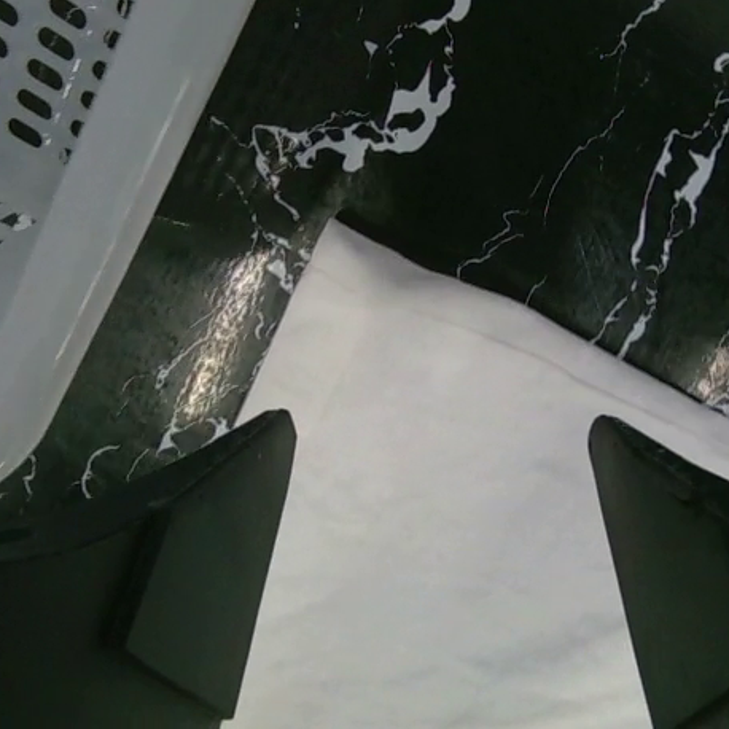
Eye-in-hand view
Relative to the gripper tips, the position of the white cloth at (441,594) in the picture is lower.
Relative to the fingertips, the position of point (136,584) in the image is lower.
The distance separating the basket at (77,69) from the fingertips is 5.8 in.
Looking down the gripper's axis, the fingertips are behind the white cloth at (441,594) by 0.3 in.
